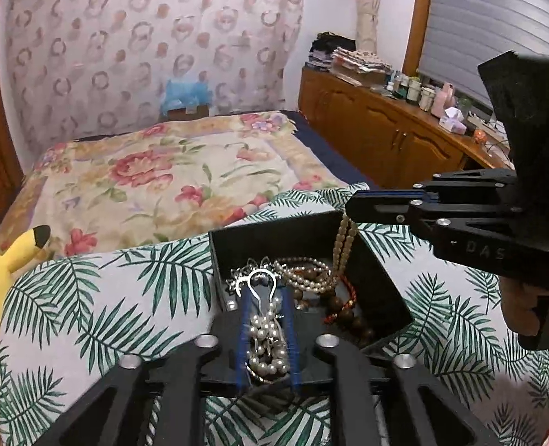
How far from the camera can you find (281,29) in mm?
1534

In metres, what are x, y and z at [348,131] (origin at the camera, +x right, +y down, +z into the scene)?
(0.518, -0.634, 1.611)

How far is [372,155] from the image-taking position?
58.07 inches

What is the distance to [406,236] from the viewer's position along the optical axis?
0.31 m

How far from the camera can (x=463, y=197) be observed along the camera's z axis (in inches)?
5.26

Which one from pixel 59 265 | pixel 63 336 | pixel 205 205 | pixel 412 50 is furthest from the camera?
pixel 412 50

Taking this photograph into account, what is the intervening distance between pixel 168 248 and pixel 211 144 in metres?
0.88

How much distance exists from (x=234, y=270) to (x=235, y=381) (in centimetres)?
16.5

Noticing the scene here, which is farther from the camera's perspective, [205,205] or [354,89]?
[354,89]

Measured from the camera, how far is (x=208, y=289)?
222 millimetres

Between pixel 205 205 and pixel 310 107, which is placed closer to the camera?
pixel 205 205

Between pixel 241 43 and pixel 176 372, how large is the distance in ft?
6.72

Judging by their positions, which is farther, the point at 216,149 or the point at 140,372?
the point at 216,149

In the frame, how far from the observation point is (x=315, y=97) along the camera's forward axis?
185.1cm

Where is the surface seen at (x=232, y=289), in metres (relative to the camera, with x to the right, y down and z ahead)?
(-0.037, 0.059, 0.216)

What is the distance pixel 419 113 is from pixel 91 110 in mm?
2199

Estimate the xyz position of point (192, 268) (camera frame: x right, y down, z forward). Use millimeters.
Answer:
(-81, 44, 236)

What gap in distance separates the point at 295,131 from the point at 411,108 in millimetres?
747

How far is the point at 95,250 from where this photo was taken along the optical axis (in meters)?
0.53

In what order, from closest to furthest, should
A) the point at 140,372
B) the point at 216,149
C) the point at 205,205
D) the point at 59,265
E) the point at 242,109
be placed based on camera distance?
1. the point at 140,372
2. the point at 59,265
3. the point at 205,205
4. the point at 216,149
5. the point at 242,109

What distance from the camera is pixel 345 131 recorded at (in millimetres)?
1644

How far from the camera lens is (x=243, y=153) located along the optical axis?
99.6 centimetres

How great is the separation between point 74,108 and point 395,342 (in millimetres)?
2131
